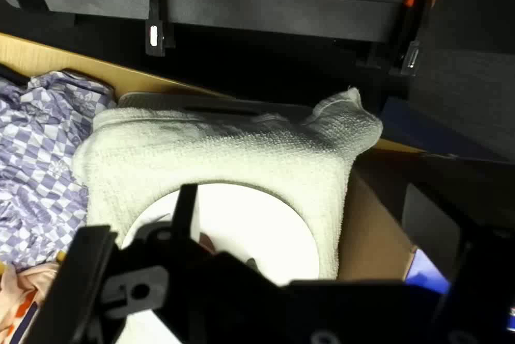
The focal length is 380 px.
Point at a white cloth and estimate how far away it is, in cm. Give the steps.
Pixel: (151, 150)
Opposite edges: (85, 141), (346, 184)
Size in the image = √((346 - 85)² + (184 - 141)²) = 265 px
Real size ≈ 27.6 cm
Depth = focal length · real size / size in the image = 380 · 27.6 / 265 = 39.6 cm
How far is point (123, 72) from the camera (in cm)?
49.2
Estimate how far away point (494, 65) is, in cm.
119.1
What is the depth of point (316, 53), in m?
1.167
